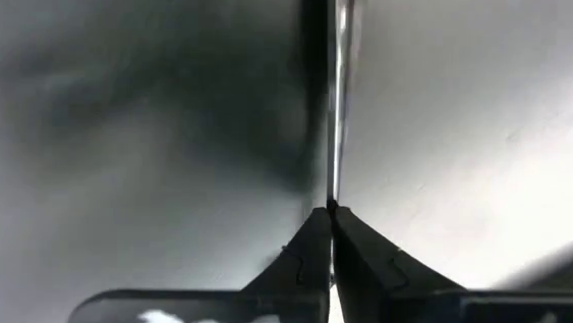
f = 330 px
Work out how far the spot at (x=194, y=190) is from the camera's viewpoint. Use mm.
109 mm

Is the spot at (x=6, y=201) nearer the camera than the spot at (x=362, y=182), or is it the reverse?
The spot at (x=6, y=201)

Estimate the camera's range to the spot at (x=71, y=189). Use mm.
98 mm

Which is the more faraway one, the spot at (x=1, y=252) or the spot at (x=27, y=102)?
The spot at (x=1, y=252)

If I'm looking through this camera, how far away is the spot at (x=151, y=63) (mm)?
84 mm

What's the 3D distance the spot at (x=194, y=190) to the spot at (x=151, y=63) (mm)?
42 mm

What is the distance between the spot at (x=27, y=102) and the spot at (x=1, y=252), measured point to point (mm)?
53 mm

